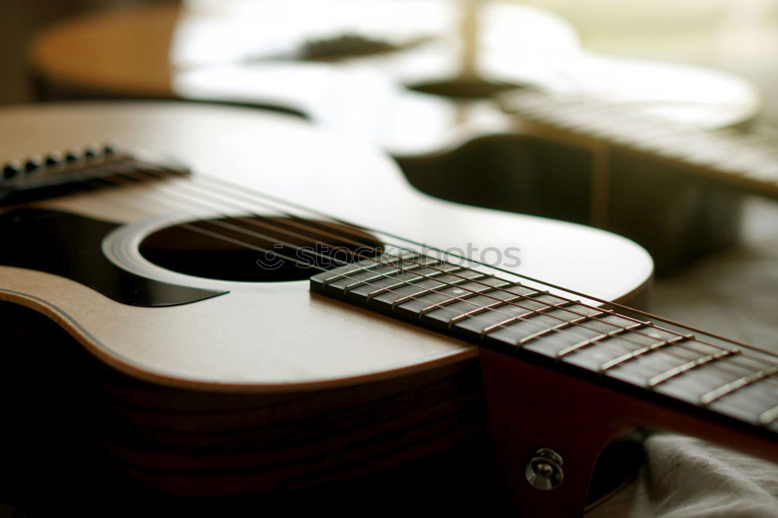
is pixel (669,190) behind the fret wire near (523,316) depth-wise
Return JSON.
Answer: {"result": true}
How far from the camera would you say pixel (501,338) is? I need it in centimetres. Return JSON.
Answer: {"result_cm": 47.8}
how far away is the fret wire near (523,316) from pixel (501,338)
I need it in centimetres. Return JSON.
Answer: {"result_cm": 2.2}
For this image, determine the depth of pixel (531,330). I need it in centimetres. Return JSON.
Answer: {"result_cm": 48.5}
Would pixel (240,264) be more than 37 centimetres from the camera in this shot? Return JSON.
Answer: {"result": true}
